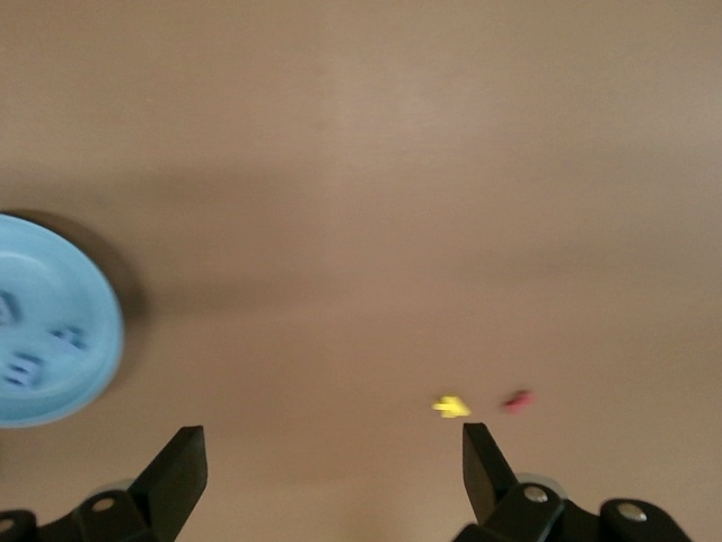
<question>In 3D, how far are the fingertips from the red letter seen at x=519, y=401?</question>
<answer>422 millimeters</answer>
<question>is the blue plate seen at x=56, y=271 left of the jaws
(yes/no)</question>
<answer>yes</answer>
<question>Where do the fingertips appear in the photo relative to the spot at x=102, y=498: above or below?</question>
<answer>above</answer>
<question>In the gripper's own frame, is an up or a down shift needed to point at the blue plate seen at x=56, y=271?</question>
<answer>up</answer>
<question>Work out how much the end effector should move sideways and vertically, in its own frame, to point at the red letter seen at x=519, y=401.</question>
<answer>right 202 millimeters, then down 136 millimeters</answer>
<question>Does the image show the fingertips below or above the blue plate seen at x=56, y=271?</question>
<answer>below</answer>
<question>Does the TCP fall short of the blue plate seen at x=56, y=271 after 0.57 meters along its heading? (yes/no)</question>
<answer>no</answer>
